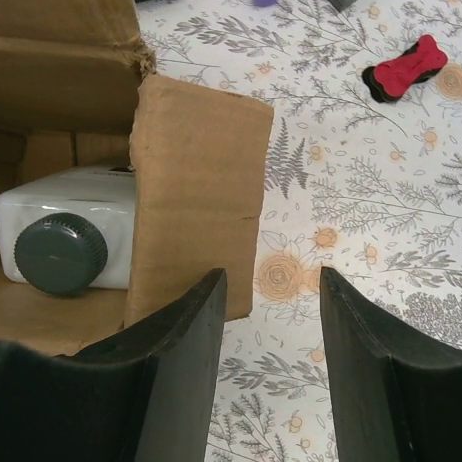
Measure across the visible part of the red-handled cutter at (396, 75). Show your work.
Physical span ~ 7.6 cm
Edge pixels: (370, 91), (440, 50)
Apparent span = sqrt((440 - 370)**2 + (91 - 50)**2) = 81 px
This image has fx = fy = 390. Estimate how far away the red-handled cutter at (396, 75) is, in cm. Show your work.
Distance = focal length * physical span / apparent span = 390 * 7.6 / 81 = 36.6 cm
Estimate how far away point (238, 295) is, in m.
0.174
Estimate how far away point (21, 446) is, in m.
0.037
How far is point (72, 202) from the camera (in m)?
0.178
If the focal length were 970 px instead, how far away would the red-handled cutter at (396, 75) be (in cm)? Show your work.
Distance = focal length * physical span / apparent span = 970 * 7.6 / 81 = 91.0 cm
